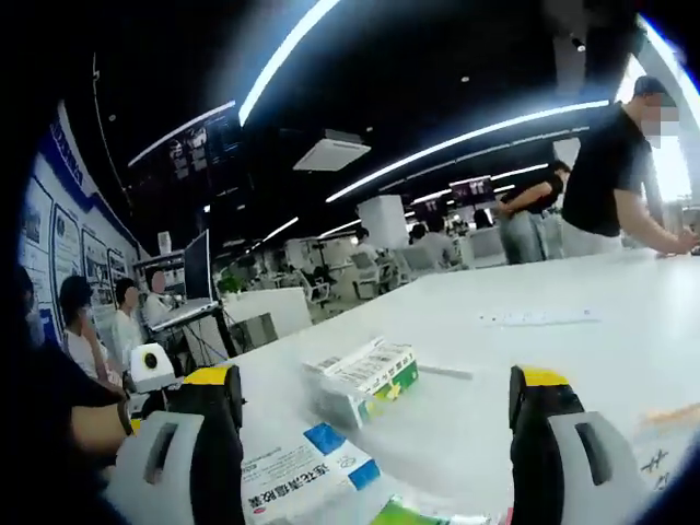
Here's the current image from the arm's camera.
### Guess how far the spot at (349, 232) is from the lens.
~472 cm

### How far from the camera would you say the spot at (456, 408) is?
~24 cm

### What distance separates the spot at (461, 389) from the camera?
~28 cm

### Which is nearer to the camera, would you say: the spot at (253, 444) or the spot at (539, 351)?
the spot at (253, 444)

### How far from the camera would you say the spot at (534, 381) is?
~8 cm

### please estimate depth for the spot at (480, 413)
~22 cm

